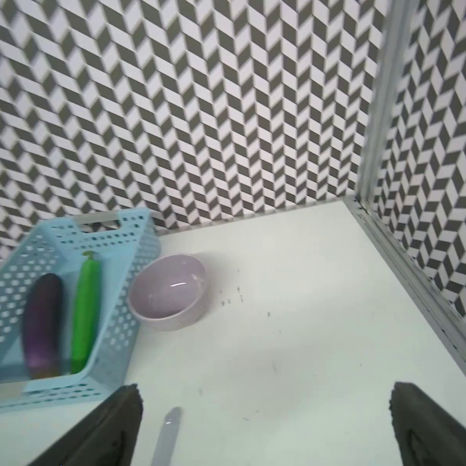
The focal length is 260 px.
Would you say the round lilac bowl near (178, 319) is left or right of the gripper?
Left.
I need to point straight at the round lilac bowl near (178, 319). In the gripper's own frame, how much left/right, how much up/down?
Left 9.9 cm; down 15.5 cm.
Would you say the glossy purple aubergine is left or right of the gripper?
Left.
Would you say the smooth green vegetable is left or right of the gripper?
Left.
